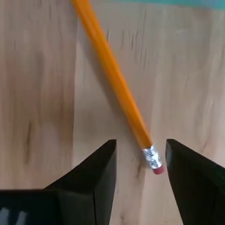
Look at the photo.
> need to line up on the orange pencil at <111, 79>, how much each way
Measure in cm.
left: 1.8, up: 3.5
> find the forward offset of the orange pencil at <111, 79> from the fingertips along the approach axis
Measure in cm.
1.0
